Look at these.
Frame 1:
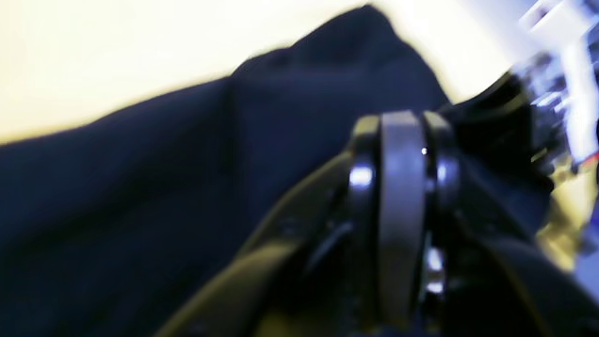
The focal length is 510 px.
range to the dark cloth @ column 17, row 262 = 18.4 cm
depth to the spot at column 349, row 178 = 9.8 cm
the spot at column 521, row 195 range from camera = 38.3 cm
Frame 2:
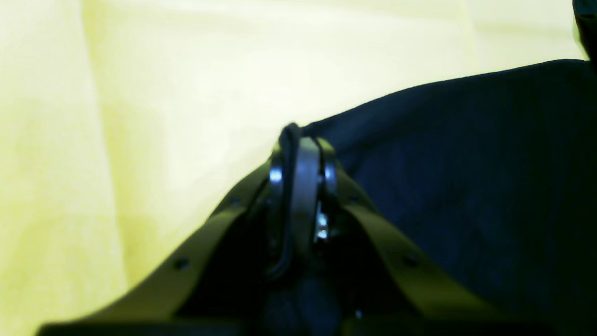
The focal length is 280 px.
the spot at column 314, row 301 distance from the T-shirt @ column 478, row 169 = 13.1 cm
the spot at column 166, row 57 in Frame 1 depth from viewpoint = 28.6 cm
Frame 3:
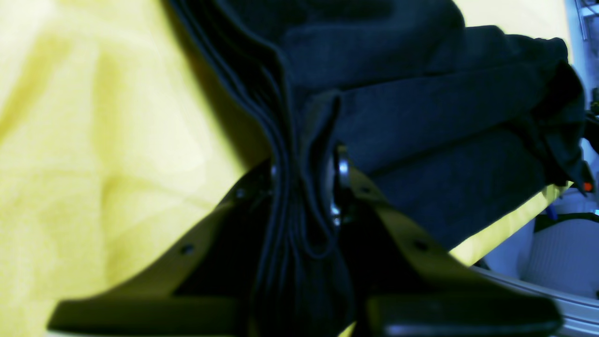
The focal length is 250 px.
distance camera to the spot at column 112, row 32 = 9.5 cm
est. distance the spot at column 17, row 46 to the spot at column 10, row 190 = 4.6 cm
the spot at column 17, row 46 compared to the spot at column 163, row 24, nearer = The spot at column 17, row 46
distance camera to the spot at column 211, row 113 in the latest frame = 11.2 cm
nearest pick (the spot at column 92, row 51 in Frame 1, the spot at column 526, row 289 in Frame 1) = The spot at column 526, row 289 in Frame 1
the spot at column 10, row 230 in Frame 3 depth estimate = 8.2 cm
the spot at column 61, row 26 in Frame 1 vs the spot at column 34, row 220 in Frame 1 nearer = The spot at column 34, row 220 in Frame 1
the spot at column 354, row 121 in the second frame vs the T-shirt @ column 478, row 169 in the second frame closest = The spot at column 354, row 121 in the second frame
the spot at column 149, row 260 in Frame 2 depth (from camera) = 10.1 cm
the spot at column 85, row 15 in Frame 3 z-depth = 9.0 cm
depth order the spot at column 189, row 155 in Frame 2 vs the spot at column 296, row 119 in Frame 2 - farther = The spot at column 296, row 119 in Frame 2
